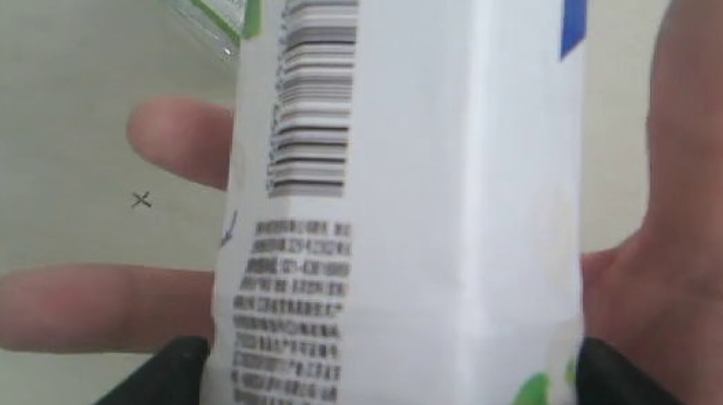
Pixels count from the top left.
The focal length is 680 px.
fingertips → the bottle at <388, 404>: 0.04 meters.
